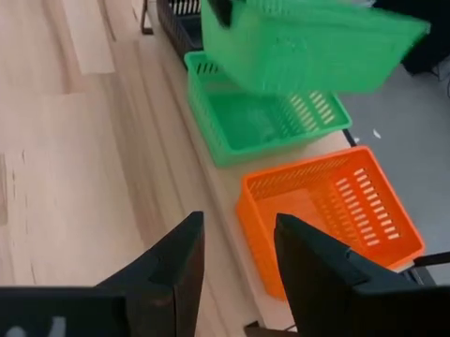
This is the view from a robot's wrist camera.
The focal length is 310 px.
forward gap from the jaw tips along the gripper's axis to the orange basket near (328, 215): 20 cm.
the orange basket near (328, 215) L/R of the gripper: Right.
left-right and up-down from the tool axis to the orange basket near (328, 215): Right 11 cm and down 11 cm.
